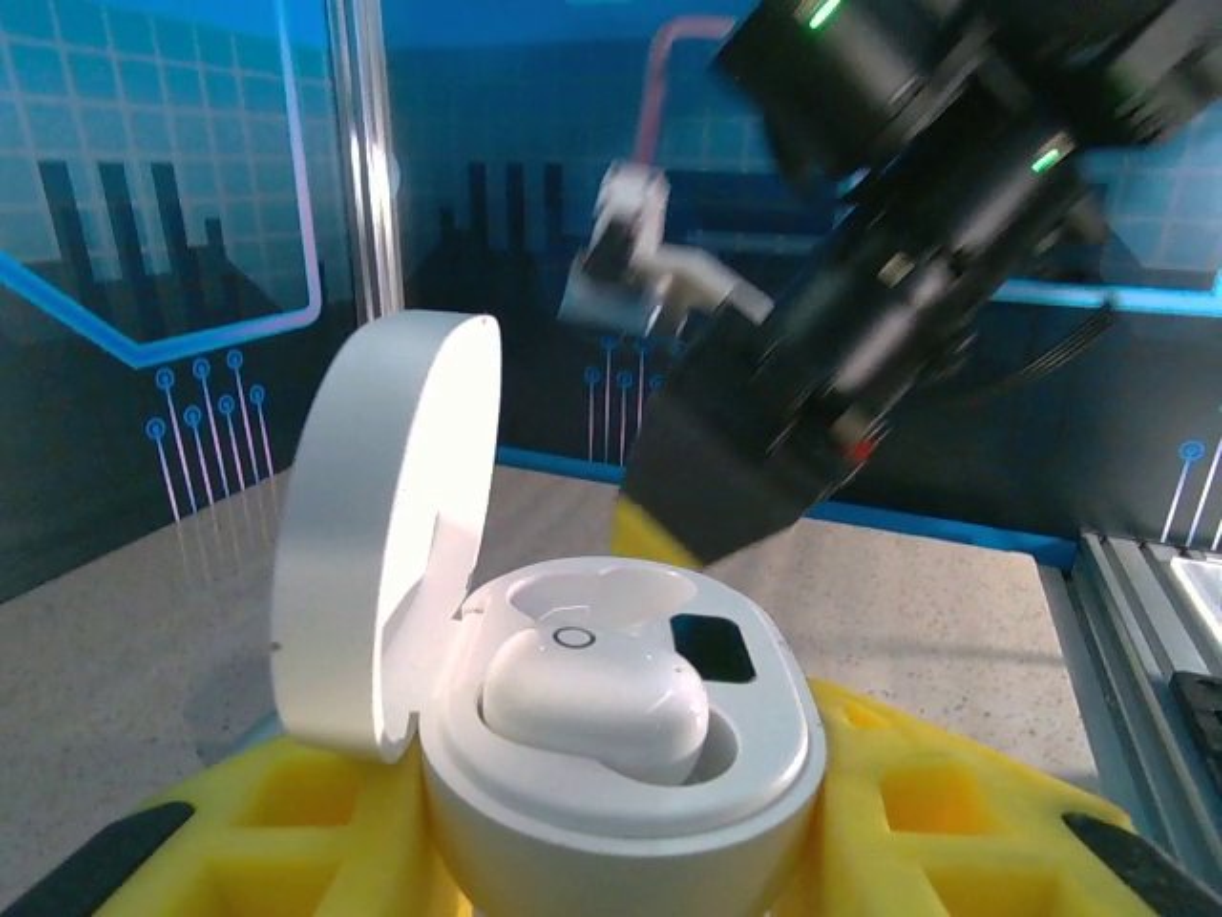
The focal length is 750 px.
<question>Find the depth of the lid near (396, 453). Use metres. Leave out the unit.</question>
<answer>0.053</answer>
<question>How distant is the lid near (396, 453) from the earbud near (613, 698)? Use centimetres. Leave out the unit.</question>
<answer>3.0</answer>
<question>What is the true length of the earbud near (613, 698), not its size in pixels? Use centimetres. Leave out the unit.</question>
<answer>2.1</answer>
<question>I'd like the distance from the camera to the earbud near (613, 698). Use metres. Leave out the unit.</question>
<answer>0.067</answer>
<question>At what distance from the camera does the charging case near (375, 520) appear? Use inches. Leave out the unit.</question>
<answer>2.0</answer>
